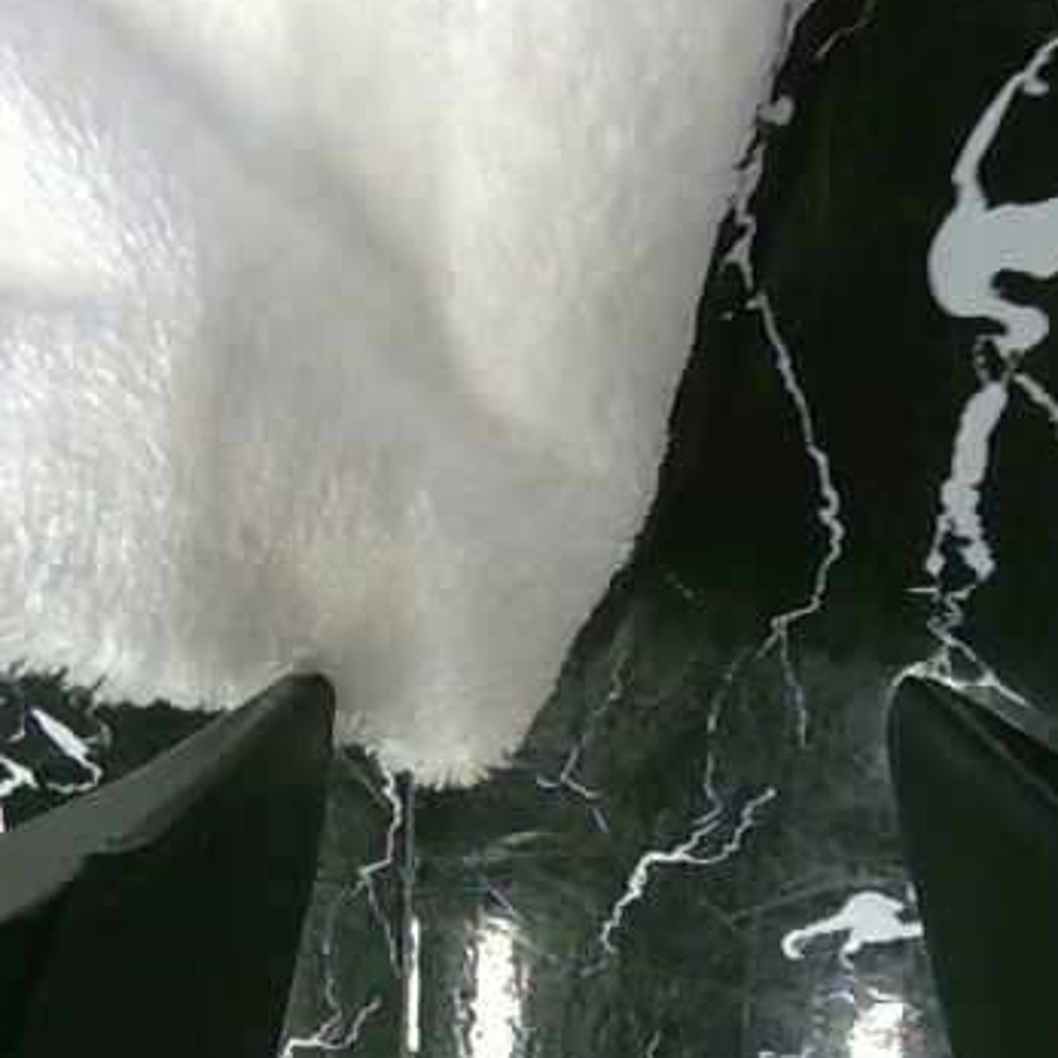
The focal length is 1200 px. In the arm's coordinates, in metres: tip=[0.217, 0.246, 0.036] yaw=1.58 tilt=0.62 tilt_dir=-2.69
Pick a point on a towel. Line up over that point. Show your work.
Towel: at (178, 218)
Where the gripper would land: (667, 628)
Error right in the picture ≈ -0.059 m
Error up in the picture ≈ 0.059 m
Picture right, in the arm's axes = (cos(yaw), sin(yaw)) = (cos(1.58), sin(1.58)) = (-0.009, 1.000)
Picture up, in the arm's axes = (-sin(yaw), cos(yaw)) = (-1.000, -0.009)
Move = error right × picture right + error up × picture up = -0.059 × (-0.009, 1.000) + 0.059 × (-1.000, -0.009) = (-0.058, -0.060) m
Goal = tip + move = (0.217, 0.246) + (-0.058, -0.060) = (0.159, 0.186) m
Length of the move = √((-0.058)² + (-0.060)²) = 0.083 m
Lined up before the move (within 0.02 m)? 0.083 ≥ 0.02, so no
